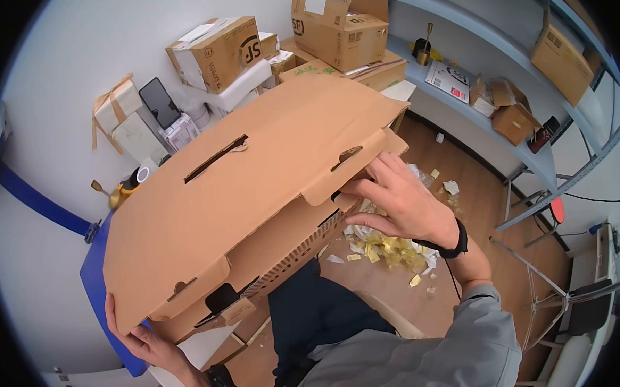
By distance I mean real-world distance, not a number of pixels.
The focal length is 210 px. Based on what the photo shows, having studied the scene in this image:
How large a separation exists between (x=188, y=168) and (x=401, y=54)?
124.8 cm

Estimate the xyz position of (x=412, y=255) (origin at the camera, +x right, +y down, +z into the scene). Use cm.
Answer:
(56.1, 33.8, 103.9)

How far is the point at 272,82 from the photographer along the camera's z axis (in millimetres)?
677

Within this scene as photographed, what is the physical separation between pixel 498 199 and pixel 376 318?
4.228 ft

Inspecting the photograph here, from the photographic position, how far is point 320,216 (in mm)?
287

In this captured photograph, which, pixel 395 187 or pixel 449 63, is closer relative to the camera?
pixel 395 187

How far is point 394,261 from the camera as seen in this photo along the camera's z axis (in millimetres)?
1035

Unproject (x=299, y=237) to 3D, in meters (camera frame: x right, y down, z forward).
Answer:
(-0.014, 0.058, 0.274)

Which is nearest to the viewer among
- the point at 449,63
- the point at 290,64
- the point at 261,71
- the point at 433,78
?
the point at 261,71

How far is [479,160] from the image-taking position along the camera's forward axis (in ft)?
3.97

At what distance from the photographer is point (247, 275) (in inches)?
9.96

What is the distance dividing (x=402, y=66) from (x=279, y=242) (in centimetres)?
77.3

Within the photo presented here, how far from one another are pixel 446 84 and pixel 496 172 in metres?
0.83

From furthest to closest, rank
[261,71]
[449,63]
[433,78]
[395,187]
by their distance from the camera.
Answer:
[449,63]
[433,78]
[261,71]
[395,187]

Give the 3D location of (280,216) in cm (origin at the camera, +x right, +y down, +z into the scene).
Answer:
(-3.8, 3.1, 27.8)

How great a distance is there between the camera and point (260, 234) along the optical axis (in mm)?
266

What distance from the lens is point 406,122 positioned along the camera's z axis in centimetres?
152.8

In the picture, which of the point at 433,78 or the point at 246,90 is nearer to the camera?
the point at 246,90

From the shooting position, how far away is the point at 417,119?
150.5 cm

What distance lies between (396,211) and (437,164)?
1.46 meters

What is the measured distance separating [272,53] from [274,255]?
68.2 centimetres

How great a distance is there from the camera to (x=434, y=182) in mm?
1313
